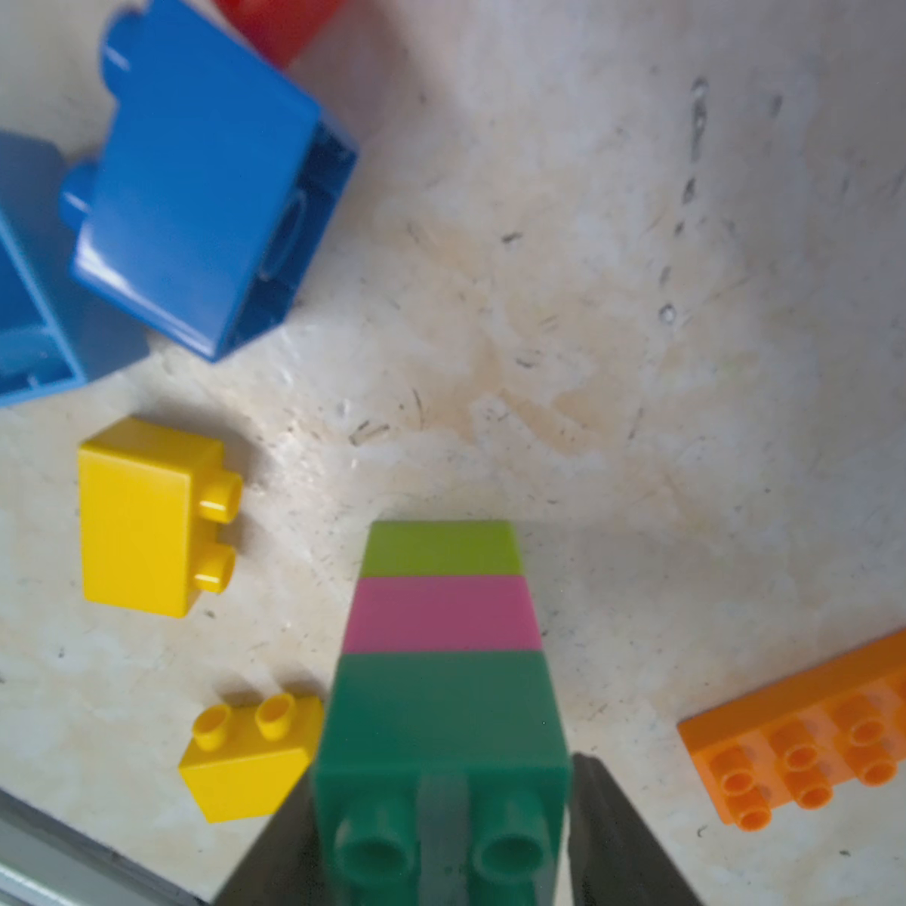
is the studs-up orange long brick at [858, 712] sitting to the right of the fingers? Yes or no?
Yes.

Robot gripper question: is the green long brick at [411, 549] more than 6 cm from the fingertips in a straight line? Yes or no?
No.

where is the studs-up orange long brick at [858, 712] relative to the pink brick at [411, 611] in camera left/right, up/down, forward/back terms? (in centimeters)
10.4 to the right, 3.1 down and 3.5 forward

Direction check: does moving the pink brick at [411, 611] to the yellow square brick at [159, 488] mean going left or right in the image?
left

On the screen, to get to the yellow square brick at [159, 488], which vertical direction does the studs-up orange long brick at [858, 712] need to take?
up

